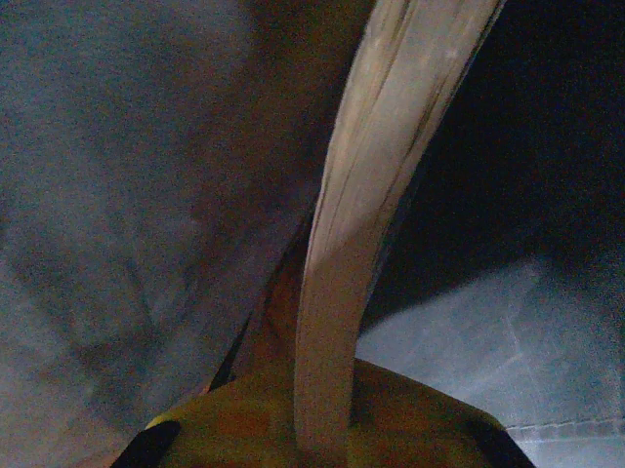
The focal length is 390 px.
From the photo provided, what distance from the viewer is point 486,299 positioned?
0.393 ft

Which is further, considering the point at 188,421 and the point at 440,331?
the point at 440,331

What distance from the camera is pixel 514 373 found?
101mm

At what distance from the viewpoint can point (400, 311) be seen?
0.502 feet

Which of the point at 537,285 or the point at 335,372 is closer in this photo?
the point at 335,372

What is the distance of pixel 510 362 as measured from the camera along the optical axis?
10.9cm

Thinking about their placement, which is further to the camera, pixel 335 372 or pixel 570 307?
pixel 570 307

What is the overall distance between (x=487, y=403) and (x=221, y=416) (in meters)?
0.081

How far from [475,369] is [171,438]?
9.8 centimetres

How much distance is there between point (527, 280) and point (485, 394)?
0.037 m

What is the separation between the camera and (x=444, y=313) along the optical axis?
13.4cm

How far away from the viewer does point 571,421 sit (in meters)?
0.088

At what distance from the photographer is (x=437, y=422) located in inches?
2.51

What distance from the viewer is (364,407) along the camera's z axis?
2.65 inches

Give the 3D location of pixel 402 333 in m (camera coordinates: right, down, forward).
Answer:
(0.036, 0.038, 0.152)

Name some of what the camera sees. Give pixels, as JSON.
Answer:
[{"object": "beige strip", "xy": [361, 214]}]

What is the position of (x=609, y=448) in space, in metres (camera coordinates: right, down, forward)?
(0.070, 0.050, 0.091)

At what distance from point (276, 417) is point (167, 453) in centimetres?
1.8
